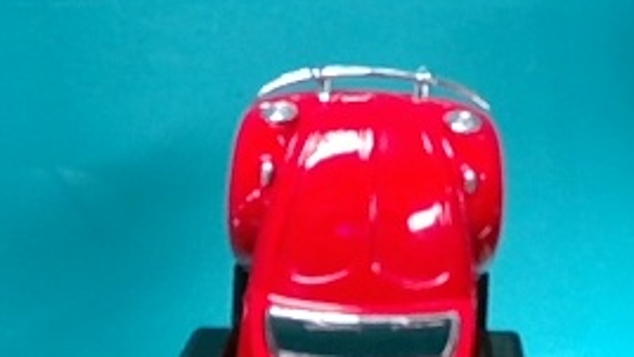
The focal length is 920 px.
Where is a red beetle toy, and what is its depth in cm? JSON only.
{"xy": [363, 169], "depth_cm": 14.8}
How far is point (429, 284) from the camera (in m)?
0.139
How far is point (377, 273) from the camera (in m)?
0.139
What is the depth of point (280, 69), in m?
0.229
